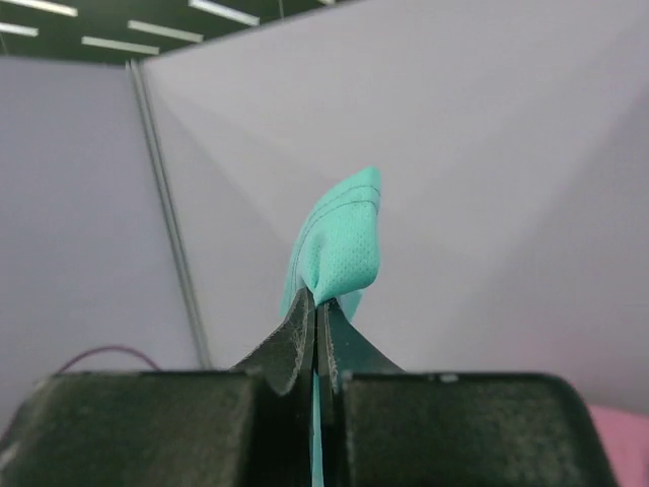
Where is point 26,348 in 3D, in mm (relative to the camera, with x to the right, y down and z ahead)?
(-619, 218, 821)

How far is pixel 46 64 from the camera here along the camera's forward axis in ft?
2.743

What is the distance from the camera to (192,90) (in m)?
0.970

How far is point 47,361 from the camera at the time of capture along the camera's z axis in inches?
33.74

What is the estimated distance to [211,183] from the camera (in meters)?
1.040

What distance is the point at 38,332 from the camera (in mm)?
839

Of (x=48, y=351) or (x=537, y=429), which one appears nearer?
(x=537, y=429)

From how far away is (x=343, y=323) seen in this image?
10.9cm

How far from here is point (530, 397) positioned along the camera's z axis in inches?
1.28

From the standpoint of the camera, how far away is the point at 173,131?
1.042 m

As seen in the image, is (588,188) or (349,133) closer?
(588,188)

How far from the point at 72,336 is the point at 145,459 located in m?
1.057

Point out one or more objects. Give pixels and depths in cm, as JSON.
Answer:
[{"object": "teal cloth", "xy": [340, 245], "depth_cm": 13.7}]

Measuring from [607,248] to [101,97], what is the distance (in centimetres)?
112.0

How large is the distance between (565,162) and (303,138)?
51.0 centimetres

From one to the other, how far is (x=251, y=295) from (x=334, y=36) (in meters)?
0.684

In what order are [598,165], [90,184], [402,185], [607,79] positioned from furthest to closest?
[90,184], [402,185], [598,165], [607,79]

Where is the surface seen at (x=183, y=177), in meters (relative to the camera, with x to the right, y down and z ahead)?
(-0.381, -0.184, 1.080)
